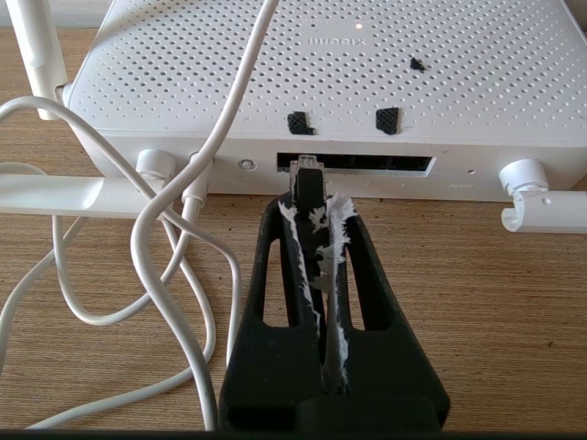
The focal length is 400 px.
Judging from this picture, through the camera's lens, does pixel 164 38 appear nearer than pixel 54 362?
No

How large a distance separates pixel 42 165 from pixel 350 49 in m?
0.139

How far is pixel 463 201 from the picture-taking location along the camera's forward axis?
162 mm

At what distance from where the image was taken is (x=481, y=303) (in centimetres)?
13.8

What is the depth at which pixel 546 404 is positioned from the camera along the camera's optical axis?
0.121m

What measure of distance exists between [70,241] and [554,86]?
0.607 ft

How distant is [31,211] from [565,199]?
0.183 metres

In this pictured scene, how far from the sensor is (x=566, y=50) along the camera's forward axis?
0.510 feet

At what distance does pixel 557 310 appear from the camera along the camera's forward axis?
0.137m

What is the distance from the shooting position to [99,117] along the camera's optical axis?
14.0 cm

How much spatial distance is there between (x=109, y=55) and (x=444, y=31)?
0.133 meters

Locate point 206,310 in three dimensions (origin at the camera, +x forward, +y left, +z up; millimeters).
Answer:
(134, 29, -31)

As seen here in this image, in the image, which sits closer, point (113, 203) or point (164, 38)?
point (113, 203)

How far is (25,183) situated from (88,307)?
0.166 feet

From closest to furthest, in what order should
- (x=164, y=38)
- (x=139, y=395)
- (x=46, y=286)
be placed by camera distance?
(x=139, y=395)
(x=46, y=286)
(x=164, y=38)

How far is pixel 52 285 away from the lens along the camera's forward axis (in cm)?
13.9

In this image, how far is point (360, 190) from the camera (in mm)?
160

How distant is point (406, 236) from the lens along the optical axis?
0.153 m

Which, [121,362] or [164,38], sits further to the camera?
[164,38]

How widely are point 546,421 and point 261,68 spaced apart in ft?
0.492

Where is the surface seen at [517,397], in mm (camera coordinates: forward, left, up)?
(122, -69, -54)

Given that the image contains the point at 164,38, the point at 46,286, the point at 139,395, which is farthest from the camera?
the point at 164,38

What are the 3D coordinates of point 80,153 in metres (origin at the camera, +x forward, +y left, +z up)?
(0.172, 0.094, 0.030)
